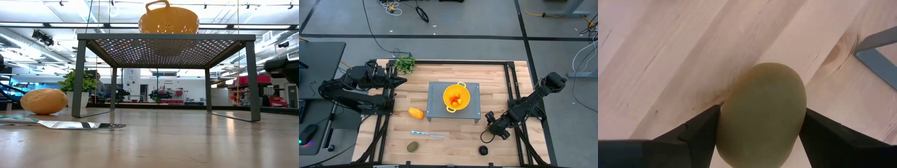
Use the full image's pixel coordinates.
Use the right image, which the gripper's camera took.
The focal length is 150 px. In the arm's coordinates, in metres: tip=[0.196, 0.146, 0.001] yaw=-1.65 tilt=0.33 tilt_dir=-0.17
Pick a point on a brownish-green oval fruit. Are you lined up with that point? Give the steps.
Brownish-green oval fruit: pixel (761, 112)
Going straight down, the gripper lands at: (761, 110)
Gap right in the picture ≈ -0.004 m
Gap up in the picture ≈ 0.005 m
Picture right, in the arm's axes = (cos(yaw), sin(yaw)) = (cos(-1.65), sin(-1.65)) = (-0.079, -0.997)
Picture up, in the arm's axes = (-sin(yaw), cos(yaw)) = (0.997, -0.079)
Move = gap right * picture right + gap up * picture up = -0.004 * (-0.079, -0.997) + 0.005 * (0.997, -0.079) = (0.005, 0.004) m
New position = tip + move = (0.196, 0.146) + (0.005, 0.004) = (0.201, 0.150) m
Length of the move = sqrt(0.005^2 + 0.004^2) = 0.006 m
Lined up (within 0.02 m)? 0.006 < 0.02, so yes
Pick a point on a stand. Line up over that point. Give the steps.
Stand: pixel (878, 53)
Going straight down, the gripper lands at: (761, 110)
Gap right in the picture ≈ 0.100 m
Gap up in the picture ≈ 0.044 m
Picture right, in the arm's axes = (cos(yaw), sin(yaw)) = (cos(-1.65), sin(-1.65)) = (-0.079, -0.997)
Picture up, in the arm's axes = (-sin(yaw), cos(yaw)) = (0.997, -0.079)
Move = gap right * picture right + gap up * picture up = 0.100 * (-0.079, -0.997) + 0.044 * (0.997, -0.079) = (0.036, -0.103) m
New position = tip + move = (0.196, 0.146) + (0.036, -0.103) = (0.232, 0.043) m
Length of the move = sqrt(0.036^2 + (-0.103)^2) = 0.109 m
Already lined up (within 0.02 m)? 0.109 >= 0.02, so no
